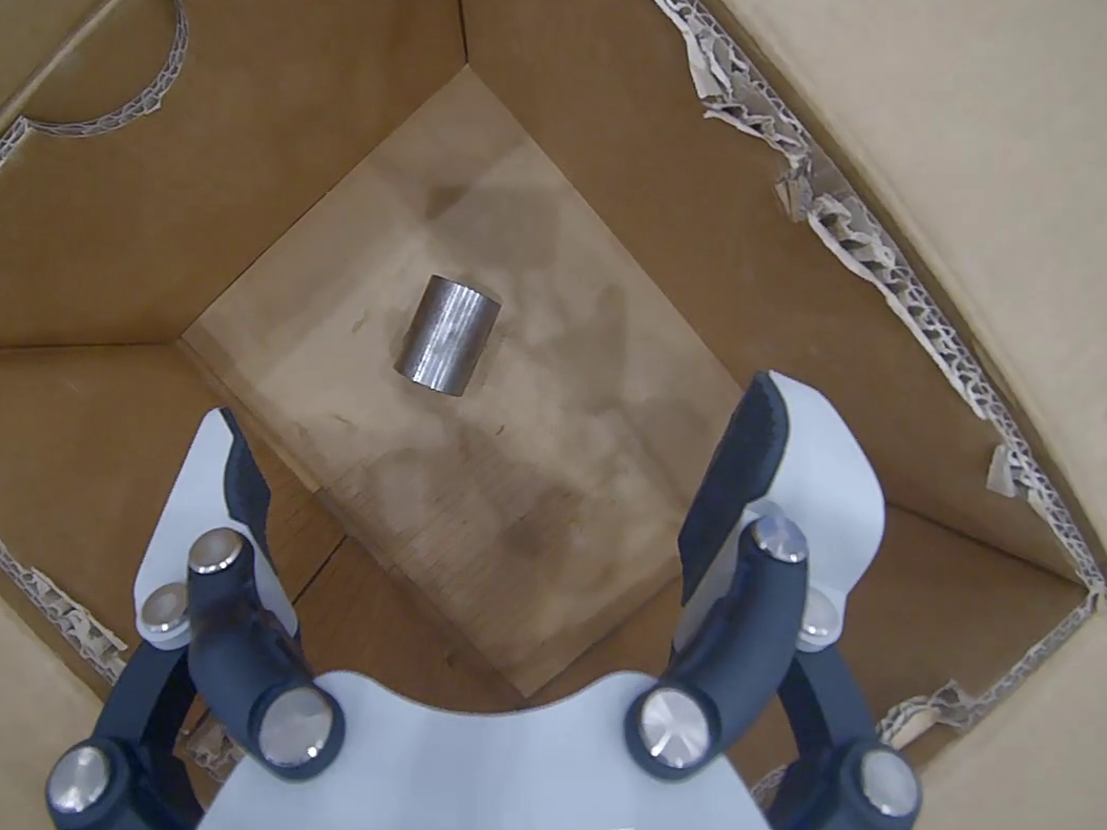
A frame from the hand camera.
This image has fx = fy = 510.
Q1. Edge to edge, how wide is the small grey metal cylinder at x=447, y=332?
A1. Roughly 1.5 in.

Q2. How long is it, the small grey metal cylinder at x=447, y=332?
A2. 2.1 in, roughly.

